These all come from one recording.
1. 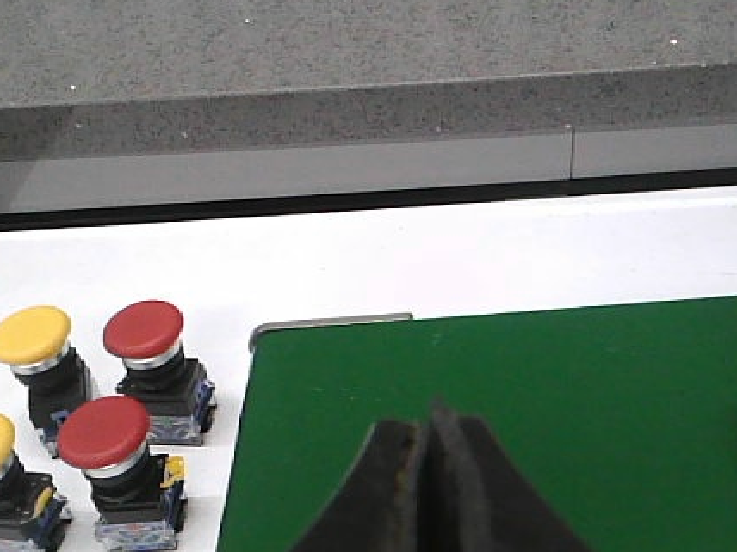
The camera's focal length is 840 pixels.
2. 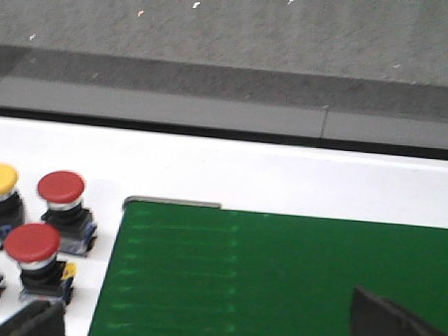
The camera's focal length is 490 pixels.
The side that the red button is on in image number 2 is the left.
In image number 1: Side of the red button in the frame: left.
